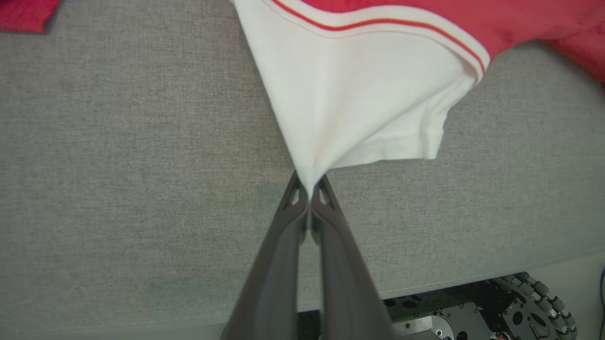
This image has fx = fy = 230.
The spot at pixel [154, 283] has a depth from the camera of 133 mm.
The spot at pixel [424, 143] has a depth from the camera of 143 mm.
Along the camera's viewing axis, the spot at pixel [425, 152] is 145 mm out.
The spot at pixel [494, 203] is at a depth of 170 mm.
